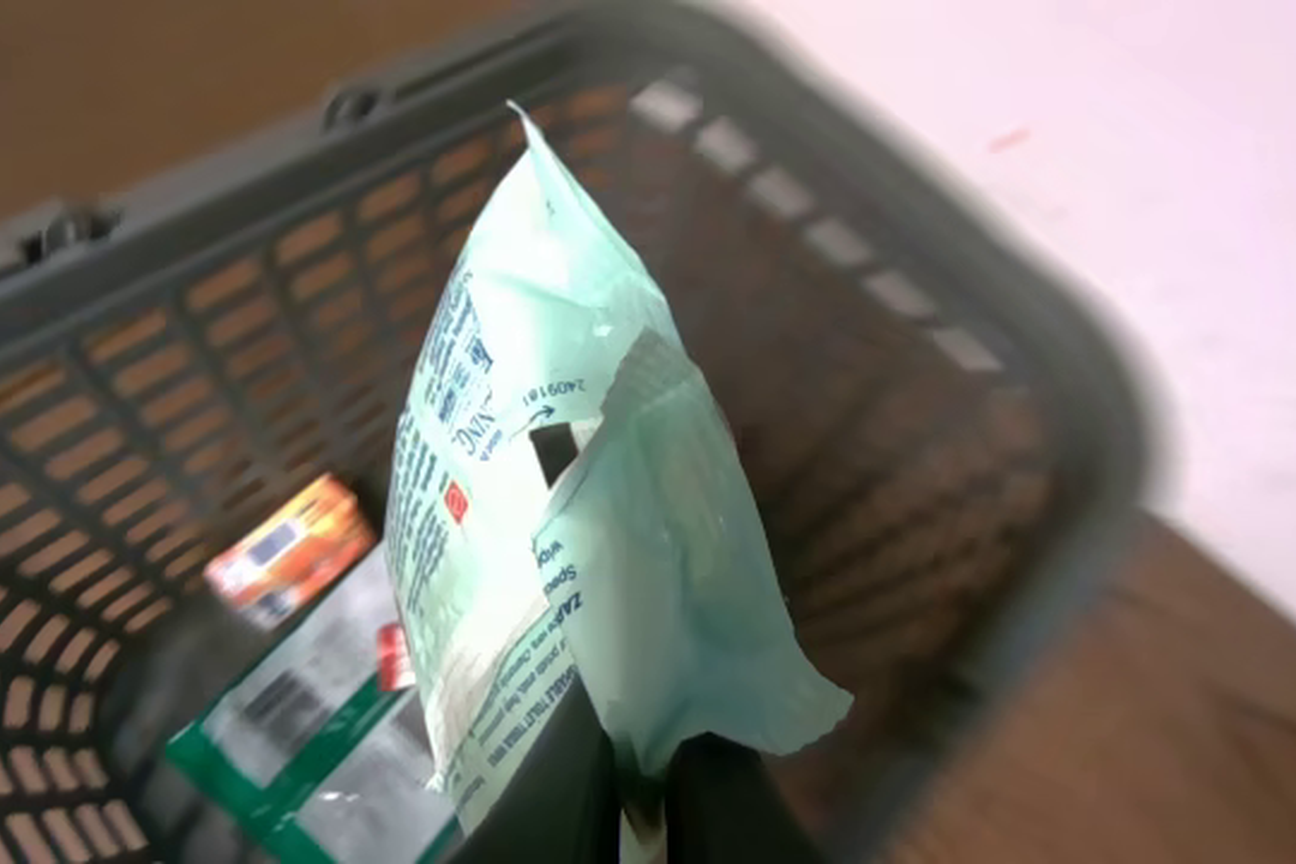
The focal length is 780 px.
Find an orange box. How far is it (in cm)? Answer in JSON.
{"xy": [277, 567], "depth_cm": 39.7}
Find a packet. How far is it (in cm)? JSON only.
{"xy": [303, 752], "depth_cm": 39.8}
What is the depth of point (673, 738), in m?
0.075
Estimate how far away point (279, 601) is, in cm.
40.8
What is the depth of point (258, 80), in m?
0.607
